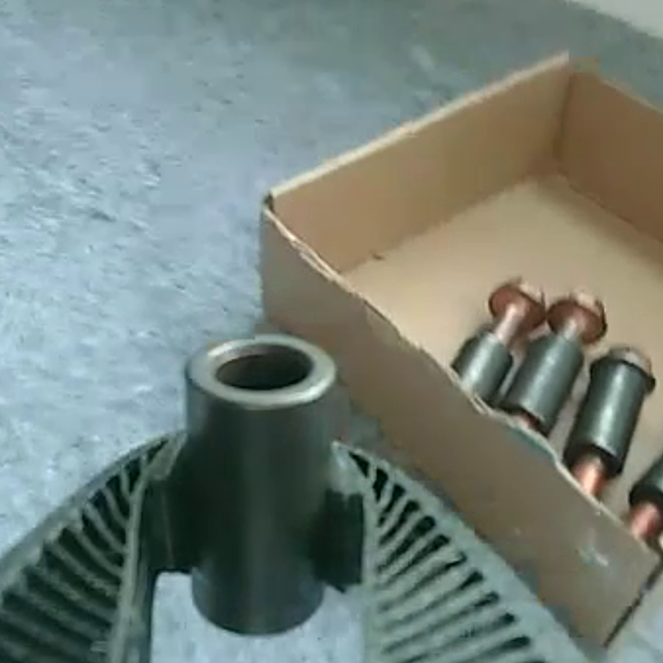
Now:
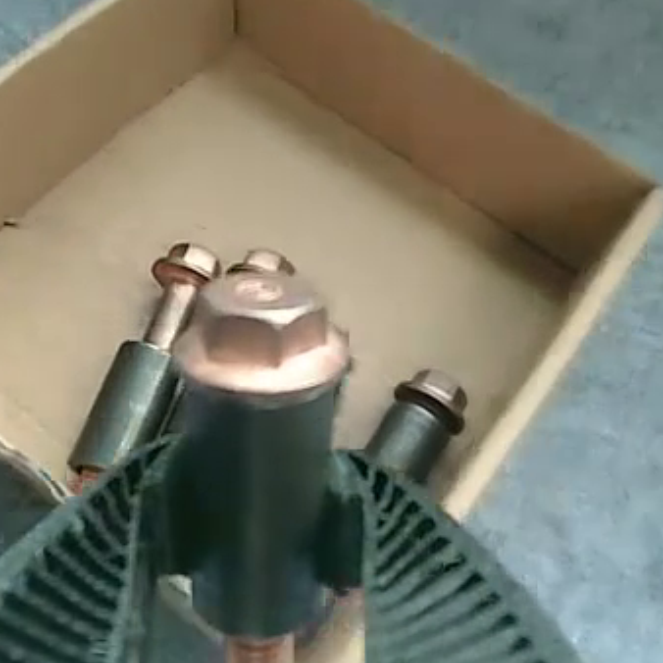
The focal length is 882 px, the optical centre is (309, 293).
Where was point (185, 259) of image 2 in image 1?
[520, 286]
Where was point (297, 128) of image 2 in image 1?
[597, 226]
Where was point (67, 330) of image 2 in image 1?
[413, 331]
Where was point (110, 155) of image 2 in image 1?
[449, 224]
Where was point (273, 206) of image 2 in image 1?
[577, 275]
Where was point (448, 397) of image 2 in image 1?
out of view
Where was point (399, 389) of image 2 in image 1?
out of view
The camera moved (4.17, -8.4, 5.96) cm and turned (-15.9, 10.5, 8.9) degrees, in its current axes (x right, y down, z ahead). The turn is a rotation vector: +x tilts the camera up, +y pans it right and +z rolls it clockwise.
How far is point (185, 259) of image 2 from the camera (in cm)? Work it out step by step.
Match in image 1: (520, 286)
Lens distortion: small
Without the rotation = (520, 286) rotated by (15.9, -10.5, -8.9) degrees = (337, 17)
Parallax in y = 17 - 259 = -242 px
Pixels from centre = 17 - 293 = -276 px
Depth = (focal length × move down - pixels from centre × move ahead) / parallax = (882 × (-8.4) - (-276) × 5.96) / (-242) = (-7408.8 - (-1644.96)) / (-242) = -5763.84 / (-242) = 23.8 cm
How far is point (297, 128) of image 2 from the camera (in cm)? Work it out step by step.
Match in image 1: (597, 226)
Lens distortion: small
Without the rotation = (597, 226) rotated by (15.9, -10.5, -8.9) degrees = (406, -57)
Parallax in y = -57 - 128 = -185 px
Pixels from centre = -57 - 293 = -350 px
Depth = (focal length × move down - pixels from centre × move ahead) / parallax = (882 × (-8.4) - (-350) × 5.96) / (-185) = (-7408.8 - (-2086)) / (-185) = -5322.8 / (-185) = 28.8 cm
